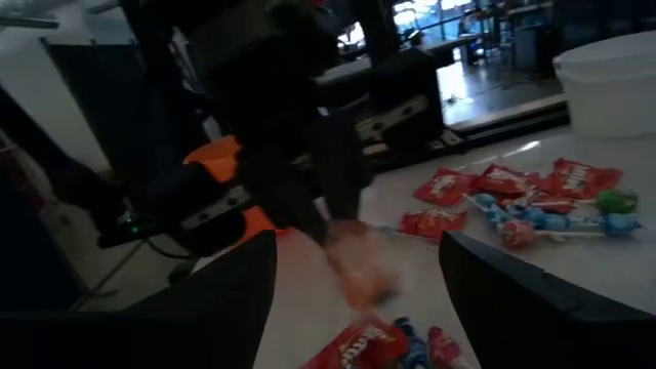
range the point at (99, 67) to the point at (417, 236) (centimeters): 278.7
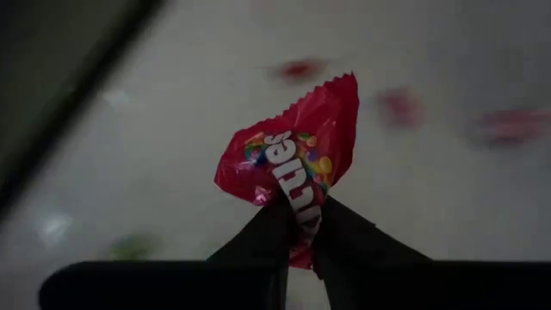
range the point at (438, 162) to the point at (46, 165) (centimeters): 42.3
